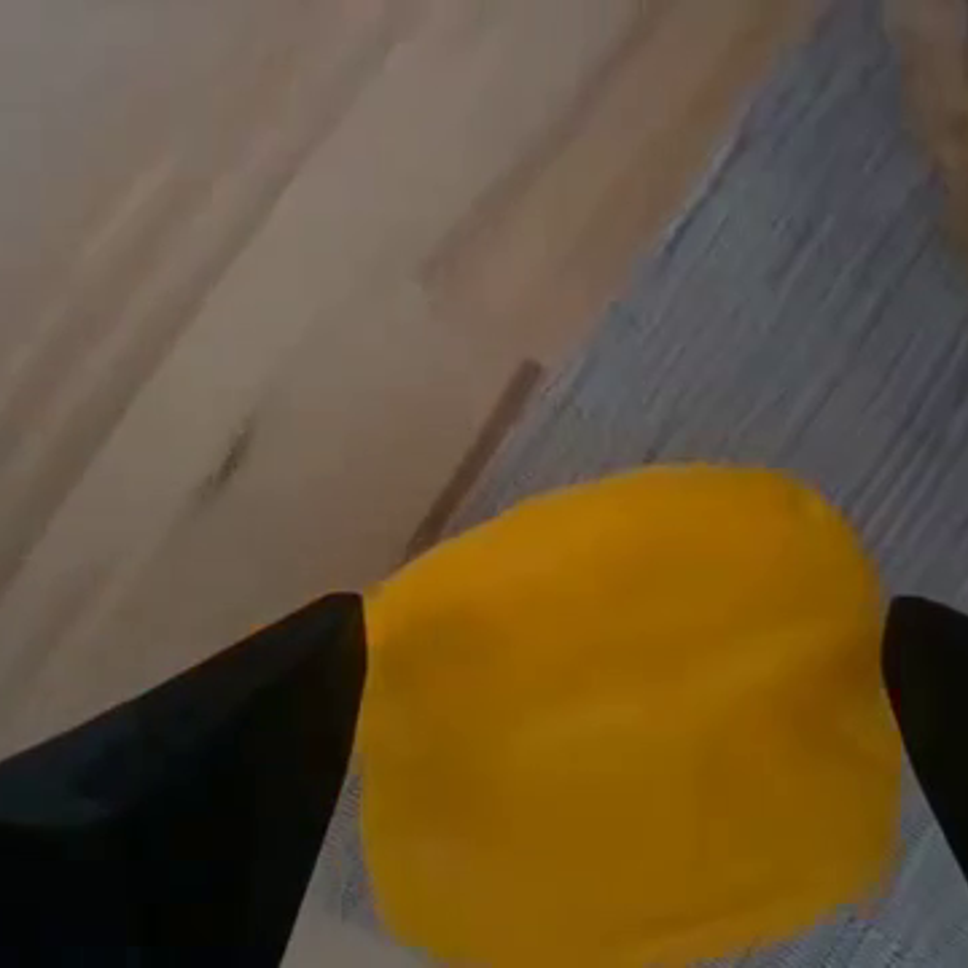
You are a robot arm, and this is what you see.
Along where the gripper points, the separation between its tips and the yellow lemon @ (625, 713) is 0.019 meters.
